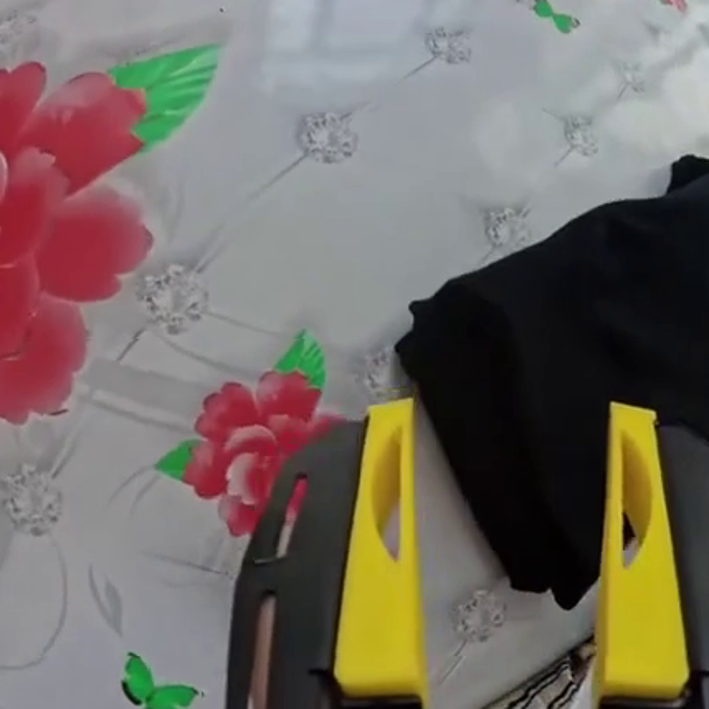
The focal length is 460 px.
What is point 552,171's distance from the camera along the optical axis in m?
0.30

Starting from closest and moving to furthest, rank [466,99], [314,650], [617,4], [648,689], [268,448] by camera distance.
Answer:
[648,689]
[314,650]
[268,448]
[466,99]
[617,4]

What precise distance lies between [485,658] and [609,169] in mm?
376

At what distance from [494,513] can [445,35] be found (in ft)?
1.09

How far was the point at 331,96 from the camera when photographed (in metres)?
0.27

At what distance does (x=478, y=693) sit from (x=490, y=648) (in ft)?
0.11

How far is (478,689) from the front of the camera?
241 mm

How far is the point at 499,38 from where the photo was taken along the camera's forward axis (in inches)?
12.40

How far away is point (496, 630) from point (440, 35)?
412 mm

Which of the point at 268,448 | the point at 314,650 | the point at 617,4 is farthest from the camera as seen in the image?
the point at 617,4

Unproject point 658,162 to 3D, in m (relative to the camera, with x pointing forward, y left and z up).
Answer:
(0.341, -0.259, 0.186)

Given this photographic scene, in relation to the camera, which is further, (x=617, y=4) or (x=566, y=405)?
(x=617, y=4)

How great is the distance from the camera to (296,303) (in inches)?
9.88

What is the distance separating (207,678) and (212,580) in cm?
5.4

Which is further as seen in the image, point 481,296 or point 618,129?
point 618,129

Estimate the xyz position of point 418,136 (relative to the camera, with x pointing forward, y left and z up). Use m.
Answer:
(0.283, -0.033, 0.139)

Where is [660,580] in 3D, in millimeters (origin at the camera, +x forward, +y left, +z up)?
(58, -48, -38)

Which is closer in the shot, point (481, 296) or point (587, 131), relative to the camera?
point (481, 296)

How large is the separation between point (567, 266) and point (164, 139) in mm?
246

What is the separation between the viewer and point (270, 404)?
24.0 cm

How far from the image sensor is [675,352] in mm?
268

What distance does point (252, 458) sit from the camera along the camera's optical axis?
9.22 inches

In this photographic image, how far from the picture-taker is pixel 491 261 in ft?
0.92
